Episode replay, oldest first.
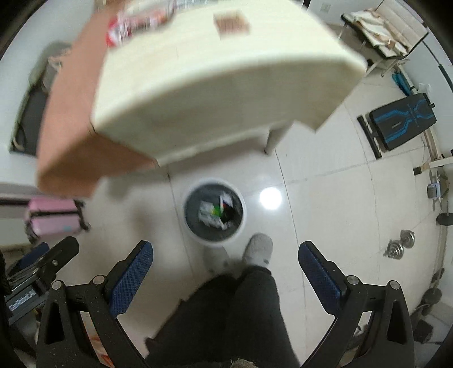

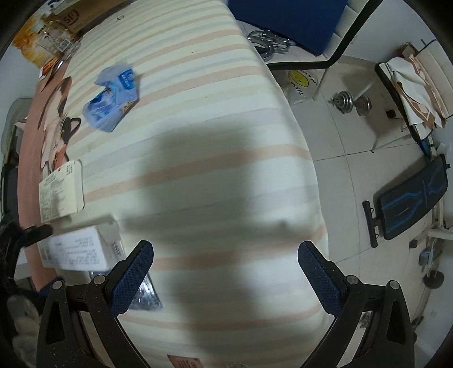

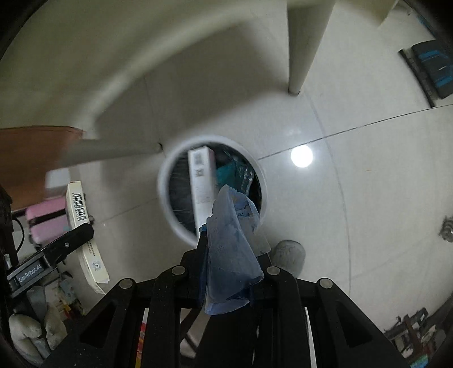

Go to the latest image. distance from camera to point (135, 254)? Looks like 825 mm.
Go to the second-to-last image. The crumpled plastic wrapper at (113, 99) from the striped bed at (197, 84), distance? Just about 101 mm.
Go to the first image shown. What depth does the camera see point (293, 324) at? Close to 804 mm.
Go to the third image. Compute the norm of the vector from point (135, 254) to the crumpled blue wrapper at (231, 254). That's roughly 941 mm.
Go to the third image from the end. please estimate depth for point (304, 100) It's about 284 mm away.
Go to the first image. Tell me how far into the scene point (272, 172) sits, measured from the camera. Depth: 878 mm.
